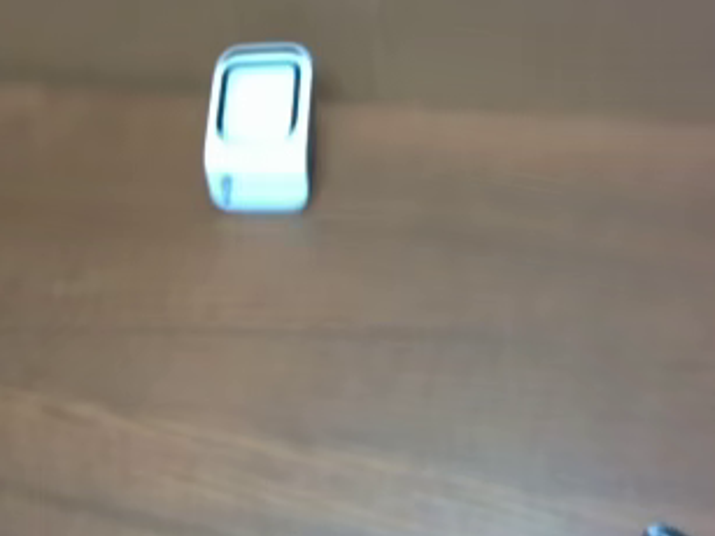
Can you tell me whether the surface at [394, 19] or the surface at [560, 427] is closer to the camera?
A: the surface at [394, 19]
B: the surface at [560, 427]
B
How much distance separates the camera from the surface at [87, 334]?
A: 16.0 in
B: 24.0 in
B
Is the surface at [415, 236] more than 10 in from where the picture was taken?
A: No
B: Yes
B
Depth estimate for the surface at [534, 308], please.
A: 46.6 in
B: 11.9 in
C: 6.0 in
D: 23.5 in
D
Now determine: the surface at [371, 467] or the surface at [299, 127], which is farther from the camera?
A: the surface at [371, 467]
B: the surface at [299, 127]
B
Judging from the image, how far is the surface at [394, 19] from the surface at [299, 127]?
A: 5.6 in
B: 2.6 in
A
